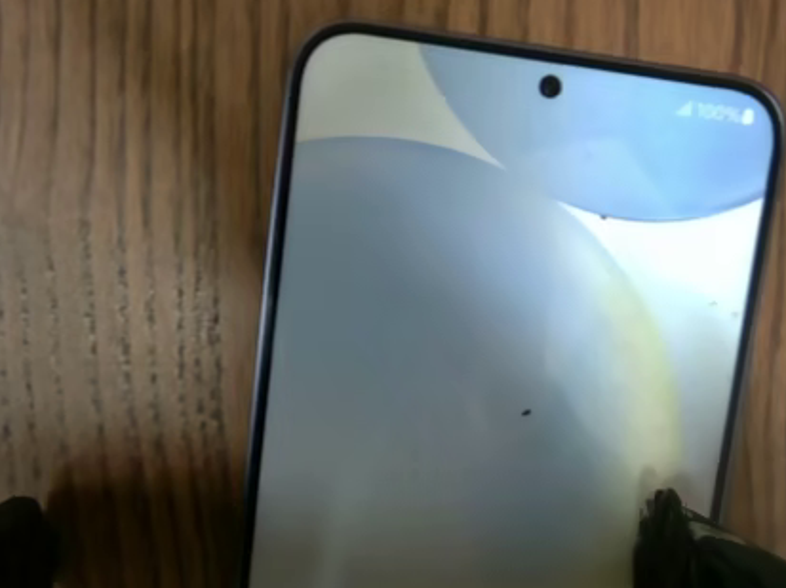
In order to align with the phone, should the arm translate left or right?
Right.
Is the gripper going to be short of the phone even after moving 0.8cm in the direction it points? Return a boolean.
True
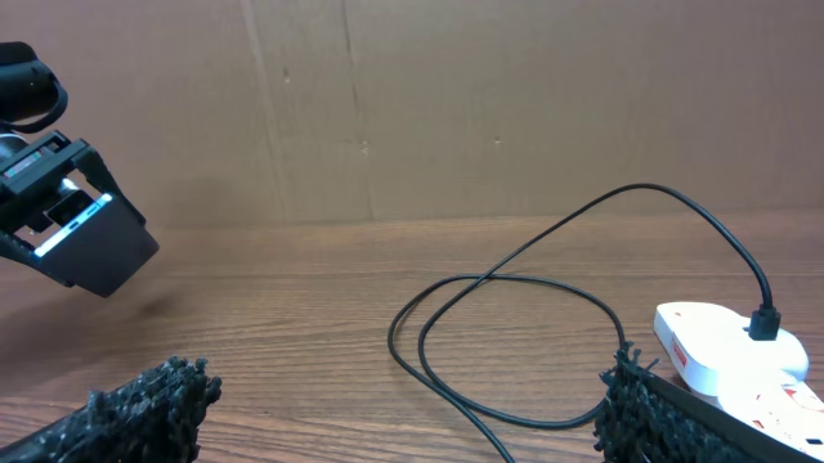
In order to align with the white strip seen at <721, 347>, should the arm translate left or right?
Right.
Is the gripper going to be short of the white strip seen at <721, 347> even after moving 7cm in the direction it points? Return a boolean.
True
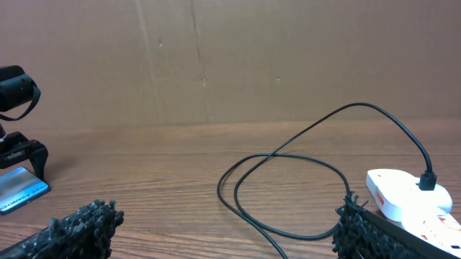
In order to align with the socket seen at <403, 194>, should the arm translate left or right?
Right.
Is the gripper going to be short of the socket seen at <403, 194> even after moving 30cm in the direction it points? Return a boolean.
False
